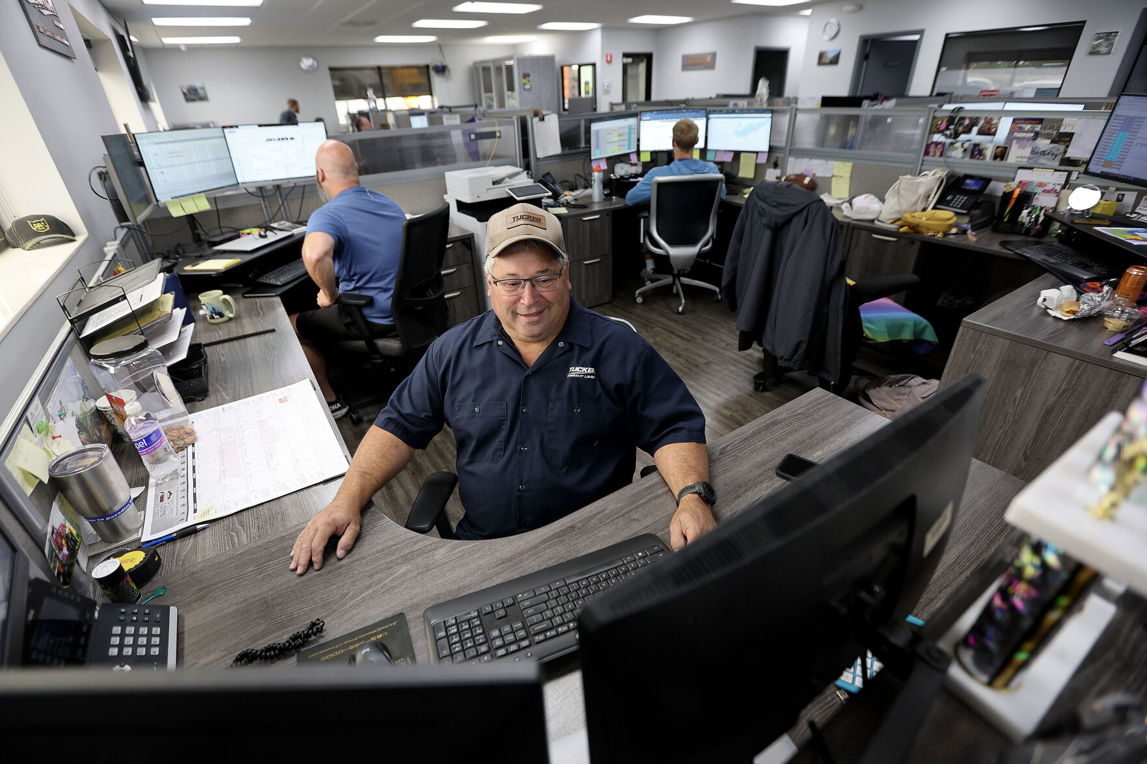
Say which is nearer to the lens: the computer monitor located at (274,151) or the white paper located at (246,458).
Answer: The white paper is nearer the lens.
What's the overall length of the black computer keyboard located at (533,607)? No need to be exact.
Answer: Approximately 0.4 metres.
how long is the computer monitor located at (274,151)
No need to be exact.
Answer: It's 0.4 metres long.
